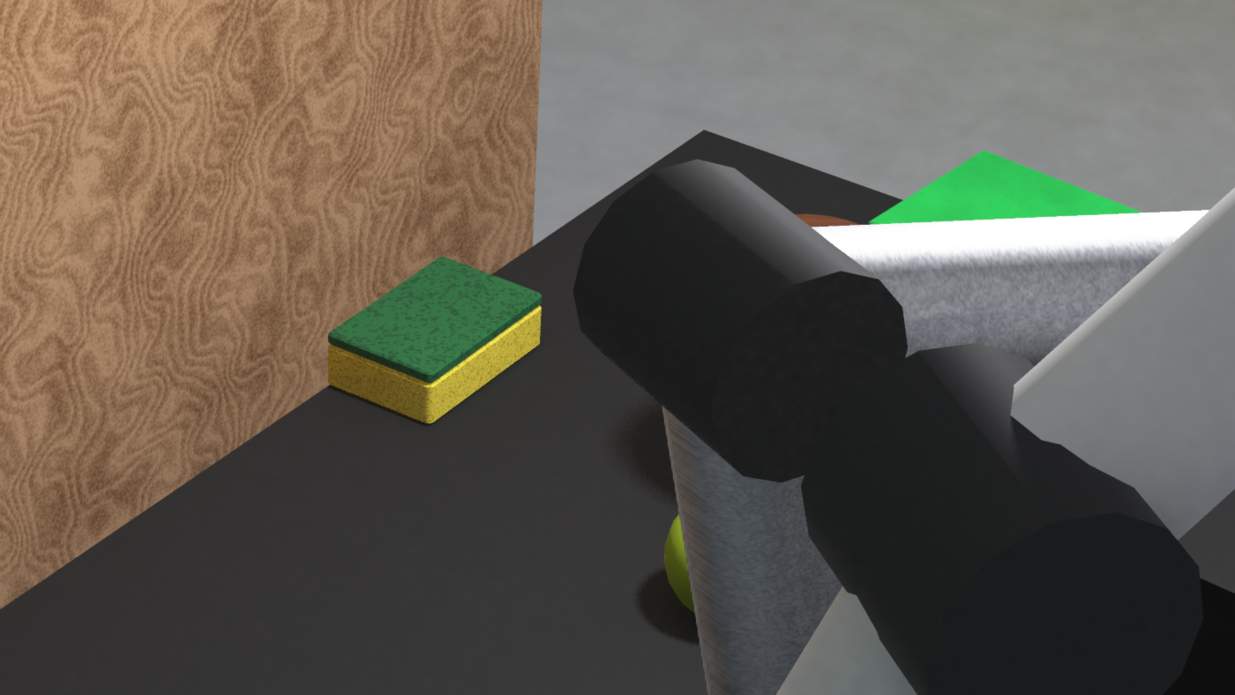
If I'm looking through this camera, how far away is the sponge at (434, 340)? 1.79 metres
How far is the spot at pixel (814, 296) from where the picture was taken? 0.94 metres
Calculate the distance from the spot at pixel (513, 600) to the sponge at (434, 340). 0.18 metres
